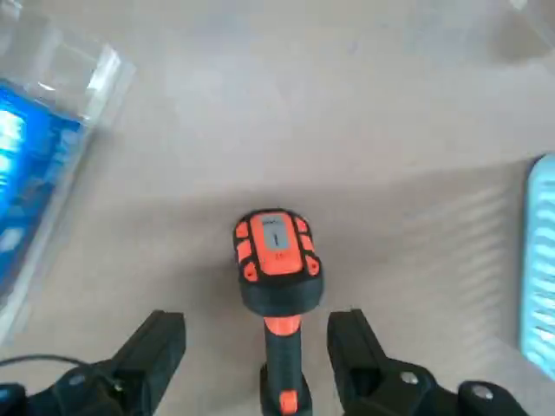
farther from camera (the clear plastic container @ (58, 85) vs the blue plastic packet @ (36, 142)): the clear plastic container
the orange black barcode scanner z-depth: 26.1 cm
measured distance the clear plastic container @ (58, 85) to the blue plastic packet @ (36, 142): 9.4 cm
